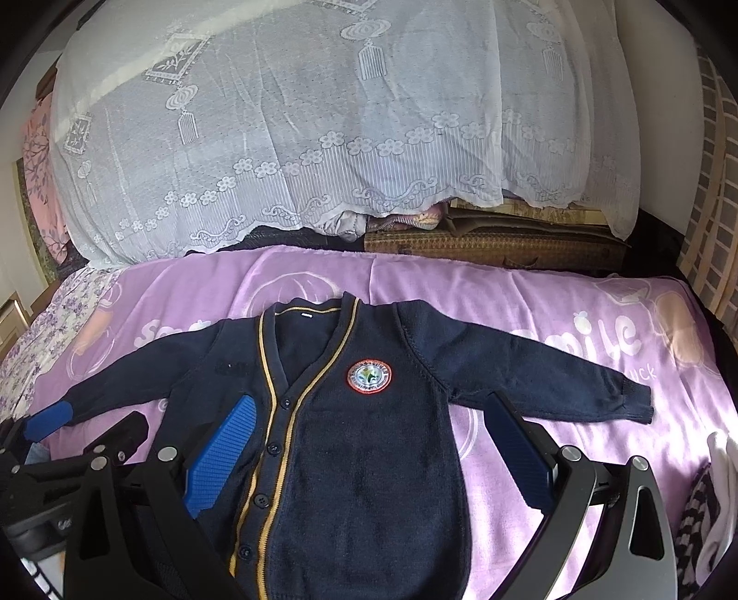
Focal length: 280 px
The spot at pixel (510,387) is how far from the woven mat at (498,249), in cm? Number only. 37
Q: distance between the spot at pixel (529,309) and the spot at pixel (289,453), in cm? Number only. 35
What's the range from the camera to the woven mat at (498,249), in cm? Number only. 56
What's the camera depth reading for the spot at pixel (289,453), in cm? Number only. 24
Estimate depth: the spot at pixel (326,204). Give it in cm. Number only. 58
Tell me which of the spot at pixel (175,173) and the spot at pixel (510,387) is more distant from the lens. spot at pixel (175,173)
